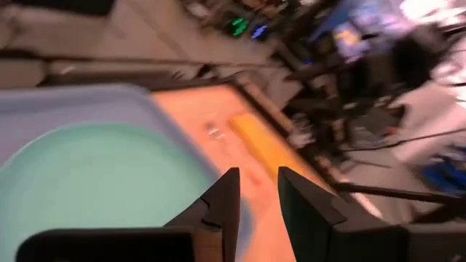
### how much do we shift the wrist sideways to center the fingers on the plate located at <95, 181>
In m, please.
left by 0.187 metres

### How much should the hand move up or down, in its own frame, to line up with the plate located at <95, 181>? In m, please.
down by 0.102 metres

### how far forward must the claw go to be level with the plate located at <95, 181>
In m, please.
0.159 metres

